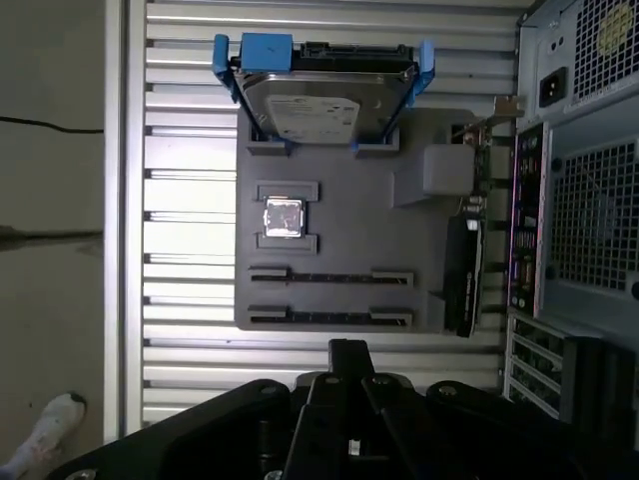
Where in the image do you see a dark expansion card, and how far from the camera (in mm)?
(464,275), 295 mm

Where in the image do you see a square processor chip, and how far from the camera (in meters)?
[282,216], 0.348 meters

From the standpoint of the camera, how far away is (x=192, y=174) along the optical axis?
1.198 feet

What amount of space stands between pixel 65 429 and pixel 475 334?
1250mm

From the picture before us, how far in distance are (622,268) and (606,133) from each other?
0.086 metres

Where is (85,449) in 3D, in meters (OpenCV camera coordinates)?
(-0.718, 0.625, 1.192)

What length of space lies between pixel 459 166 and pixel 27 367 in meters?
1.405

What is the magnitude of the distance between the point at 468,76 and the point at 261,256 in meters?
0.254

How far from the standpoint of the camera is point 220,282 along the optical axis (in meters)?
0.369

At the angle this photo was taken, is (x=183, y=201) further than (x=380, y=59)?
Yes

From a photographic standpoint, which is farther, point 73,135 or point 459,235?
point 73,135

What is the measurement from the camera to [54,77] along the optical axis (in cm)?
113.1

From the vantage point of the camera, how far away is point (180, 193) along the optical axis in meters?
0.365

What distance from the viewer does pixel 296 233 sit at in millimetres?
349

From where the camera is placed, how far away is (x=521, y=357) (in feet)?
1.112

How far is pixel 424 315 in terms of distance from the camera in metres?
0.365

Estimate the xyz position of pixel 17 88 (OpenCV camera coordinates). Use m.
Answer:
(-0.879, -0.453, 1.133)

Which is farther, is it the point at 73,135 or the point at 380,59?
the point at 73,135

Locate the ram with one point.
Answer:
(329,316)

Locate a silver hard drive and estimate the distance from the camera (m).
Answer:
[324,100], 0.245 m

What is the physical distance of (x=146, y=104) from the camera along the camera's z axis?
0.362m
